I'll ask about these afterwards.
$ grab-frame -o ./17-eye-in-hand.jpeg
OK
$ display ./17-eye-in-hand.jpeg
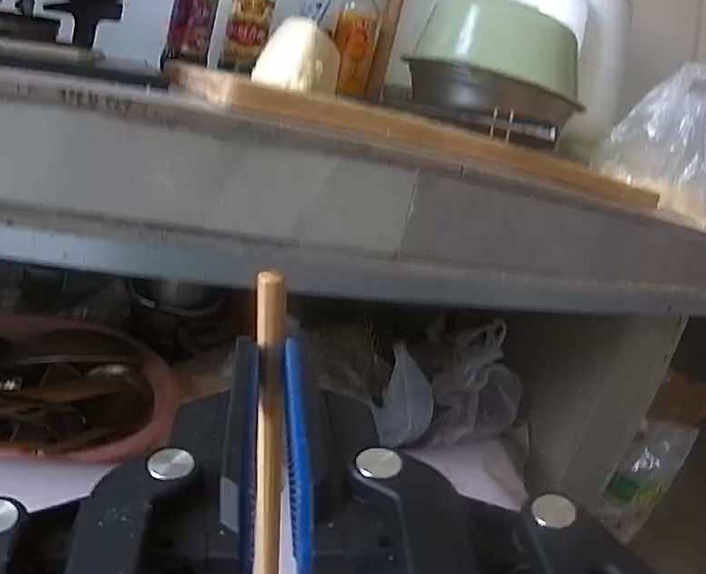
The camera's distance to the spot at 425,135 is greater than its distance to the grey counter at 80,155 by 9.3 centimeters.
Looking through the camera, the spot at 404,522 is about 7.4 centimeters away.
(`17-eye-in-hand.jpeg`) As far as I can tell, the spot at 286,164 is 30.7 centimeters from the camera.
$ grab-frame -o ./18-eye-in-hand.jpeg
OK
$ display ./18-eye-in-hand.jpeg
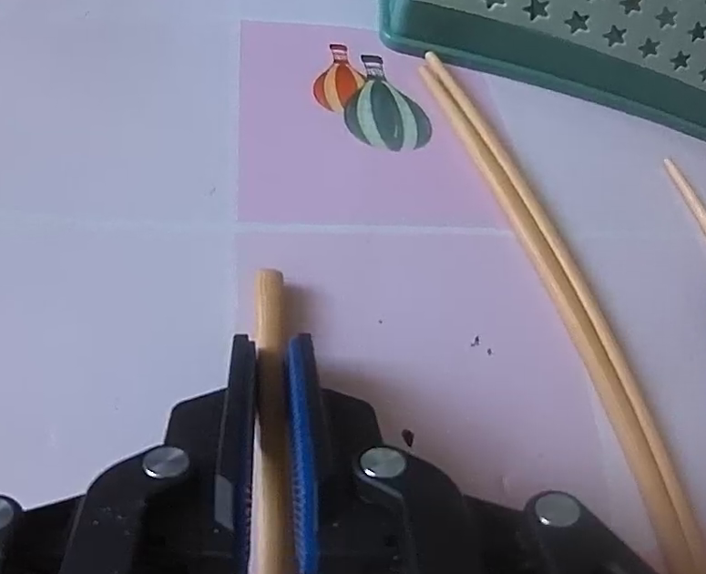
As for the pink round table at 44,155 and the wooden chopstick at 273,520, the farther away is the pink round table.
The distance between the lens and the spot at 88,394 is 11.8 centimeters.
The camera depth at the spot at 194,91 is 17.2 centimeters.
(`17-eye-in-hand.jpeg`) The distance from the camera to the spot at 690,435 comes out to 77.0 centimeters.
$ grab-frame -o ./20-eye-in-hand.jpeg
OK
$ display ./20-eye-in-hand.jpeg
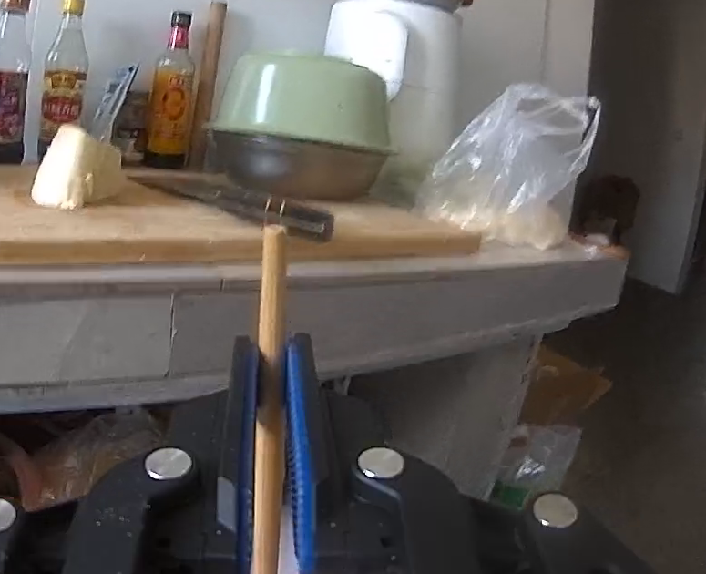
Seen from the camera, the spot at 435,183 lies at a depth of 64.9 centimeters.
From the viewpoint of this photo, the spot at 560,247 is 64.8 centimeters away.
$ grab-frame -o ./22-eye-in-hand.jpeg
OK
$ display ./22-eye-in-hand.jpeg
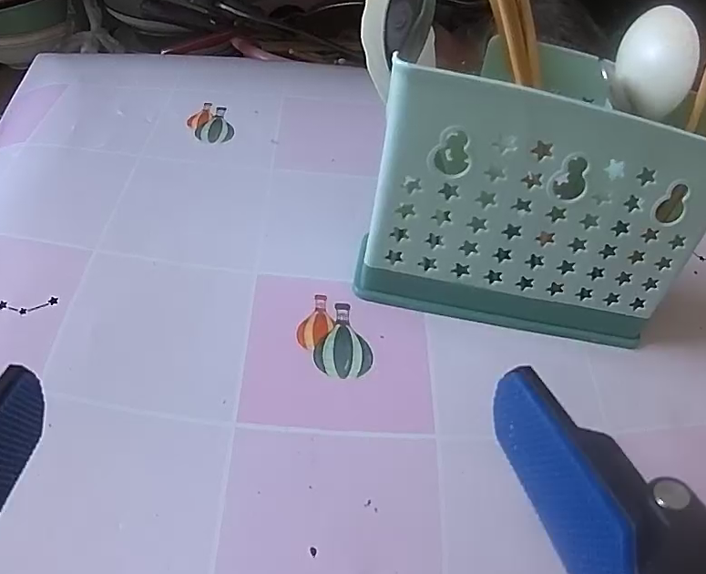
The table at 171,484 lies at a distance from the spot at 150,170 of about 23.0 centimeters.
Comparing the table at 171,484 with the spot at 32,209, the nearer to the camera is the table at 171,484.
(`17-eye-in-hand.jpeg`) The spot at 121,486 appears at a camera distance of 7.5 centimeters.
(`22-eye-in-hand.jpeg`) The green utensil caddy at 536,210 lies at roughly 26.3 centimeters from the camera.
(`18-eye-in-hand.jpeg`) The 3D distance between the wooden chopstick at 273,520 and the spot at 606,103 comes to 21.0 centimeters.
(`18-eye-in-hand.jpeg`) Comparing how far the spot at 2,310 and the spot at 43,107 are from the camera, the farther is the spot at 43,107.
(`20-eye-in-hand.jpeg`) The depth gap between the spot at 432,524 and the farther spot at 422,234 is 42.7 centimeters.
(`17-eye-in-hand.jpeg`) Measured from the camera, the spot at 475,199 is 36.8 centimeters away.
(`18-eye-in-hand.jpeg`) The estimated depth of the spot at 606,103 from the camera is 22.0 centimeters.
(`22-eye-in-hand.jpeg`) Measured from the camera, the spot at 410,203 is 27.3 centimeters away.
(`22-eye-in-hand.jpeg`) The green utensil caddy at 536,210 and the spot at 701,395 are 17.5 centimeters apart.
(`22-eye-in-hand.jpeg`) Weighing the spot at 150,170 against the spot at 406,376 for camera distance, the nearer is the spot at 406,376.
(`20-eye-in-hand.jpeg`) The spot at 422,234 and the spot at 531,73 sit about 103.8 centimeters from each other.
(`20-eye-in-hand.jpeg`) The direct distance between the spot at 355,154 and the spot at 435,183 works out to 12.7 centimeters.
